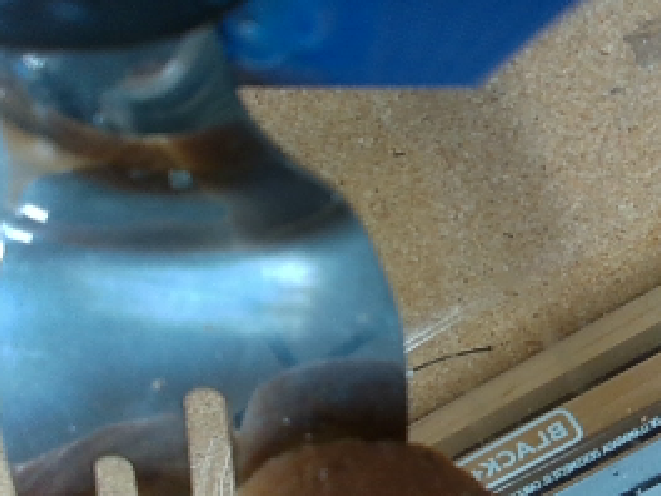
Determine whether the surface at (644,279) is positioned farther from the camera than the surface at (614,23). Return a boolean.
true
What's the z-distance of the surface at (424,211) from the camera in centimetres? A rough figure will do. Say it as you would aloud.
twenty-two centimetres
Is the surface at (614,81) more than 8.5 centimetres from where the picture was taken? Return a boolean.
true
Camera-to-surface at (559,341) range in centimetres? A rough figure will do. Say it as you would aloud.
twenty-five centimetres
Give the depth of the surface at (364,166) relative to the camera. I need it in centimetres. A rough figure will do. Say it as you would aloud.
twenty-one centimetres
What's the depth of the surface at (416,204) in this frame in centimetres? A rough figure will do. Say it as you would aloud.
twenty-two centimetres
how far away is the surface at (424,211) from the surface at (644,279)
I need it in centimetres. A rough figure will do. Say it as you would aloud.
eight centimetres
